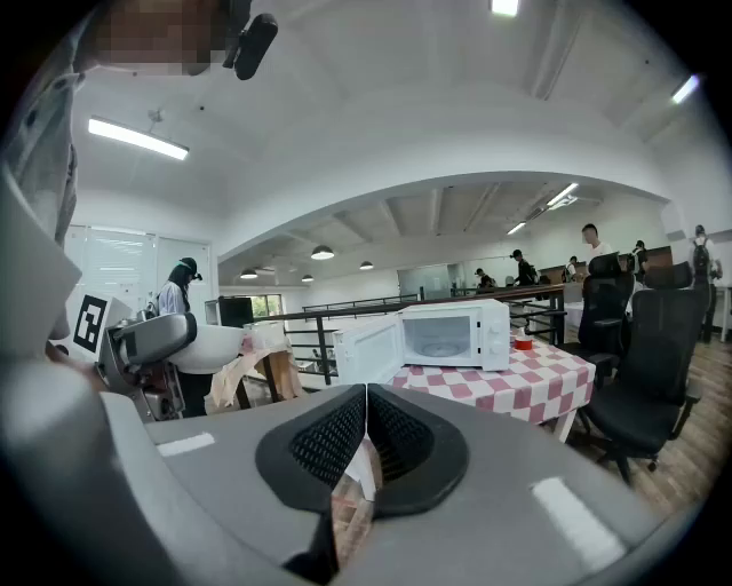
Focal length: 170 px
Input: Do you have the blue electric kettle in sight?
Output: no
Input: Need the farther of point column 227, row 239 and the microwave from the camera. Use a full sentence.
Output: As for point column 227, row 239 and the microwave, the farther away is point column 227, row 239.
